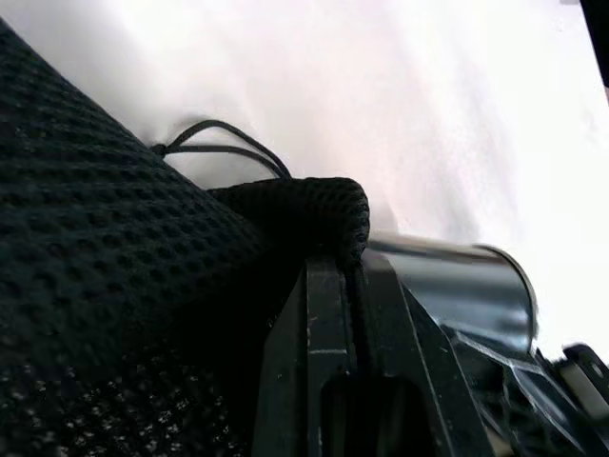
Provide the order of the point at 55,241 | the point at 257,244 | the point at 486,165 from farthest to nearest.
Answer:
the point at 486,165 → the point at 257,244 → the point at 55,241

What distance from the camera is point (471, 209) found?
0.867 feet

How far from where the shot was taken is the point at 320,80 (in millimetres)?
190

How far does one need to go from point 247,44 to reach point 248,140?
0.147 feet

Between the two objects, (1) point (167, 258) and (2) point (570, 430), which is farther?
(2) point (570, 430)

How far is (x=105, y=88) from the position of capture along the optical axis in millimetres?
126

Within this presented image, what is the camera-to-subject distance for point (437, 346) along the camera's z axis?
0.203ft

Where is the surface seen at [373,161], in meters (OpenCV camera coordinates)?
(0.038, -0.038, 0.208)

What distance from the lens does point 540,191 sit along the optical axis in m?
0.341

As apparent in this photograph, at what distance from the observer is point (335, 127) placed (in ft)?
0.633

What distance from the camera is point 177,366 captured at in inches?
2.89

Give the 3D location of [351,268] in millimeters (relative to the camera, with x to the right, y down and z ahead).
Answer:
(10, 8, 79)

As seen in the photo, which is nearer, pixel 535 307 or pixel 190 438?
pixel 190 438

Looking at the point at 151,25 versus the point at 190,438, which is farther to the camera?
the point at 151,25

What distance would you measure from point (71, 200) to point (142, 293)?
2.1 centimetres

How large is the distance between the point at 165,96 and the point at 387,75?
141 mm

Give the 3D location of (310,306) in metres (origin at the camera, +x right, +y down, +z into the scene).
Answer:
(0.001, 0.013, 0.067)

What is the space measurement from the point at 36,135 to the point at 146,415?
0.059 metres

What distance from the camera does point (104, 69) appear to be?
127 mm

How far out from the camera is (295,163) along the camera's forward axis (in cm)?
17.4

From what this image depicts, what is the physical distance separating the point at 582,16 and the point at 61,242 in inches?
26.87

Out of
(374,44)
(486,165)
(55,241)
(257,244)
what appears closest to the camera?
(55,241)

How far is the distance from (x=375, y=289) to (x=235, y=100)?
118 mm
